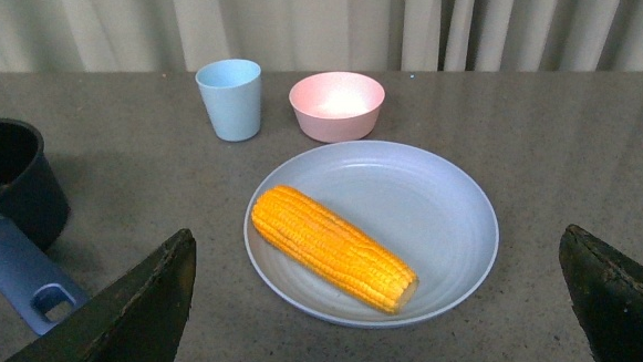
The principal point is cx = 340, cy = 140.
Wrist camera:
Roughly where is the corn relative to the camera, in centimetres? Use x right, y down, z forward for the axes and give x, y, z.

[-2.0, 8.0, 36.3]

What is the camera-relative position of the cup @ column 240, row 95, in centimetres, with the axes x right, y down, z forward?

[-11.7, -5.2, 51.8]

